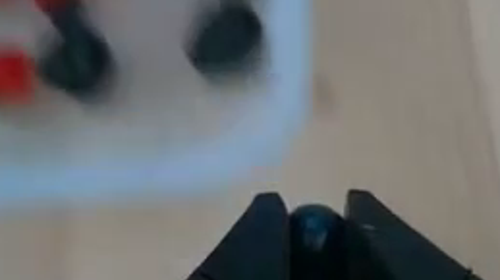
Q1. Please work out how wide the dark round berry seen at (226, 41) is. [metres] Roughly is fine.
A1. About 0.03 metres, judging by the image.

